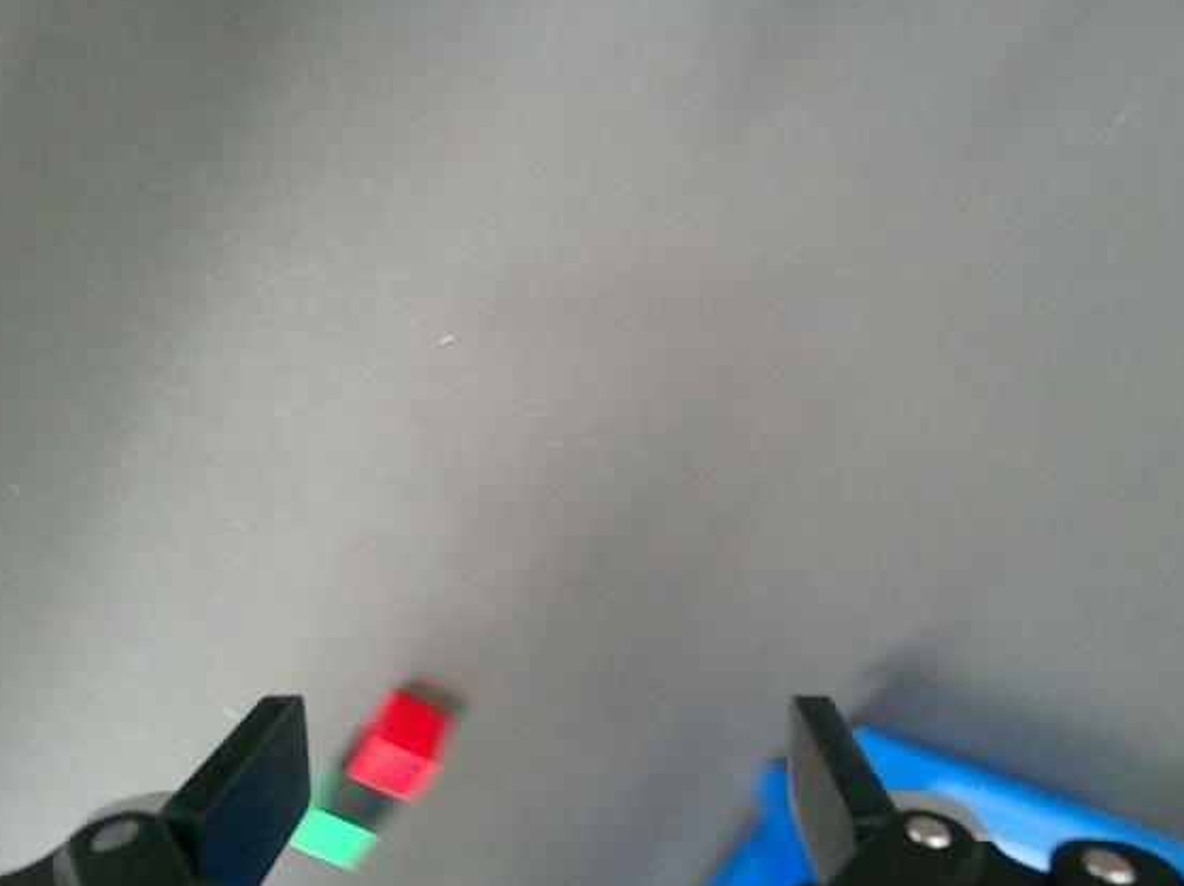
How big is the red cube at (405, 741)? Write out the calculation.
True size ~ 5.0 cm
Edges: (381, 792), (424, 704)
Size in pixels = sqrt((424 - 381)**2 + (792 - 704)**2) = 98 px
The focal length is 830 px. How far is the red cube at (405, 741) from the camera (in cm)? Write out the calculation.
Distance = focal length * true size / size in pixels = 830 * 5.0 / 98 = 42.3 cm
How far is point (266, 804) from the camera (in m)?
0.13
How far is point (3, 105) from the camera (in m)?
0.33
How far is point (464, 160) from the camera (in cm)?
33.6
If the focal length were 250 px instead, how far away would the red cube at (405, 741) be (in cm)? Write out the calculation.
Distance = focal length * true size / size in pixels = 250 * 5.0 / 98 = 12.8 cm
